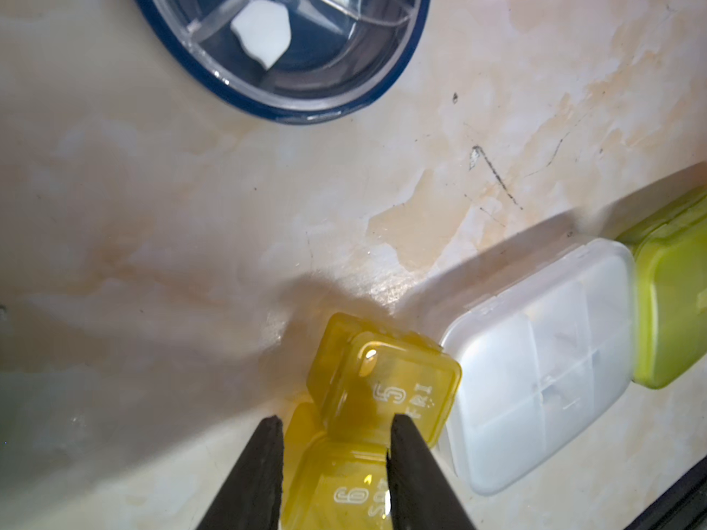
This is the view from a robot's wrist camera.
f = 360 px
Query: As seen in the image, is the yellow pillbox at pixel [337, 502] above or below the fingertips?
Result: below
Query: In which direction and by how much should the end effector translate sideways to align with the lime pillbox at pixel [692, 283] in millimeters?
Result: right 163
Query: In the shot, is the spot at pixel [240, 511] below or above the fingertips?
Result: below
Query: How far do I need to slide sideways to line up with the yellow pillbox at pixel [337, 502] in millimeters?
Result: right 2
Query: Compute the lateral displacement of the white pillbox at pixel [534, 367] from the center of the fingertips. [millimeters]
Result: right 73
